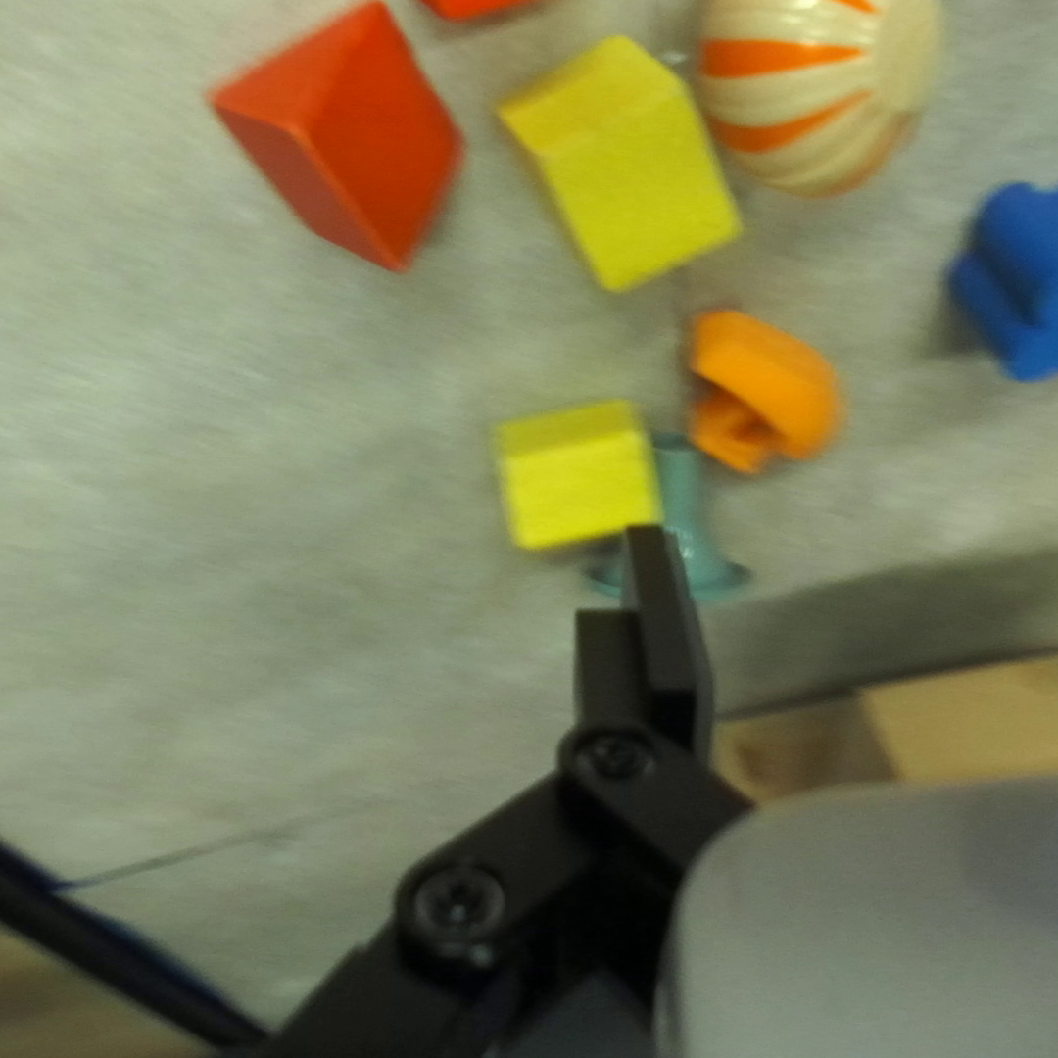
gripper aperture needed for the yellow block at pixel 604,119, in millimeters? 34 millimeters.
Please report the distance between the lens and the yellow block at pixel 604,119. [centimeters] 21.2 centimeters.
